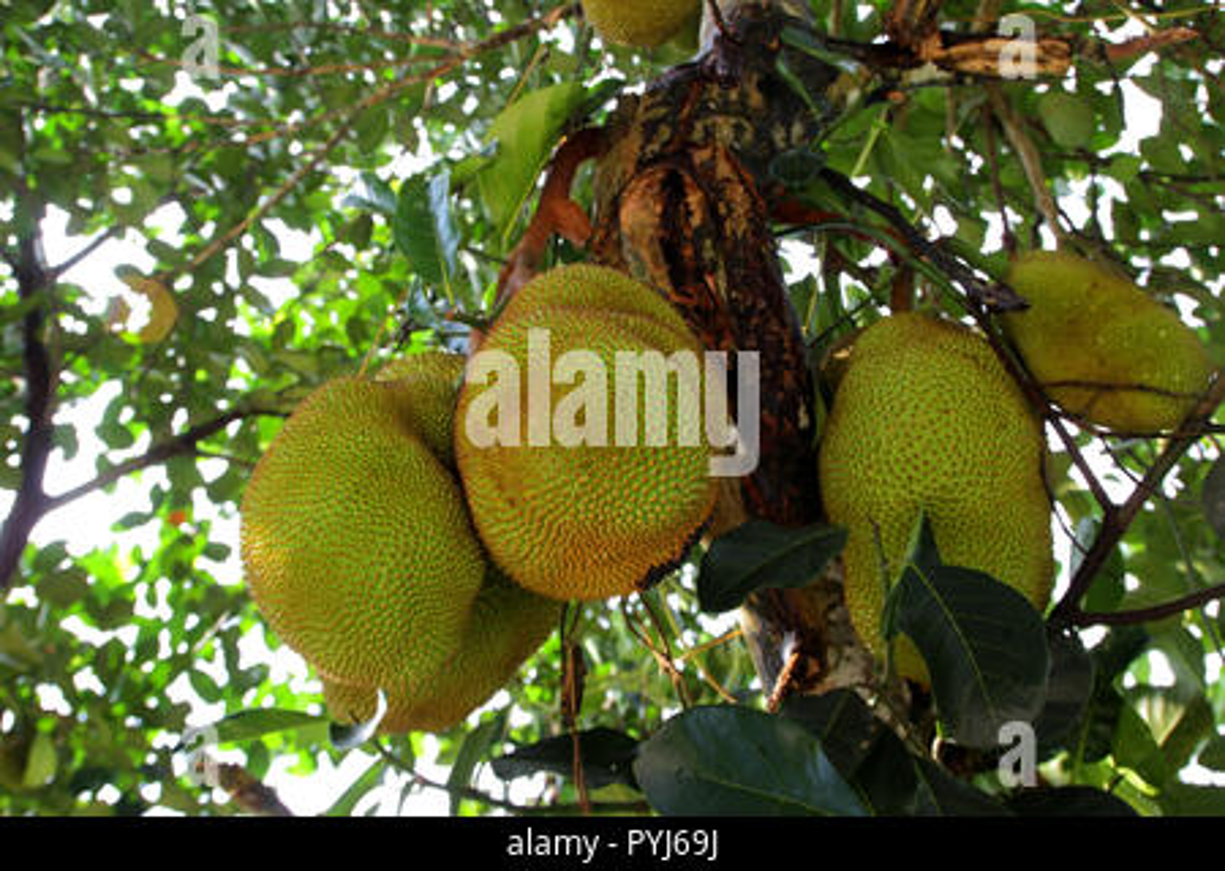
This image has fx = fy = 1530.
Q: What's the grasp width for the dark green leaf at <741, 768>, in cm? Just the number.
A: 7.4
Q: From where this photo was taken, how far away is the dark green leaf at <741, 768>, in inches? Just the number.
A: 41.3
